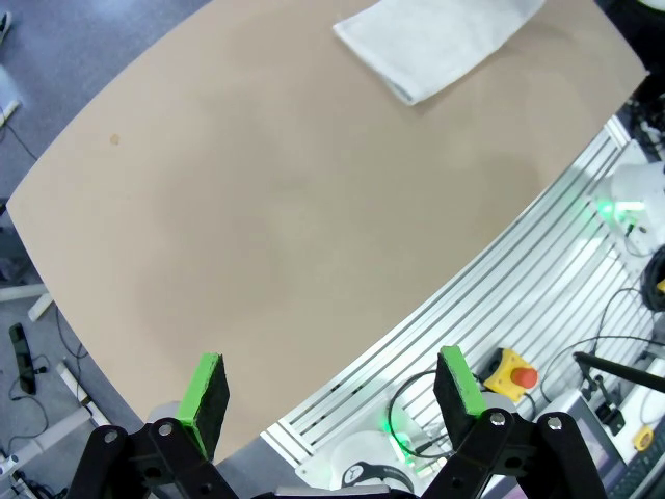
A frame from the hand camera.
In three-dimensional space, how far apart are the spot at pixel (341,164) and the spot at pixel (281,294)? About 0.201m
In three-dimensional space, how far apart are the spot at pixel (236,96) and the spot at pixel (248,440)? About 0.519m
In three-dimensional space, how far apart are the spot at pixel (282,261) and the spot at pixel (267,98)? About 0.241m
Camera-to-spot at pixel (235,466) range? About 1.440m
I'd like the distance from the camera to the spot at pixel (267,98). About 0.519m
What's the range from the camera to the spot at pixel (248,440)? About 0.522m
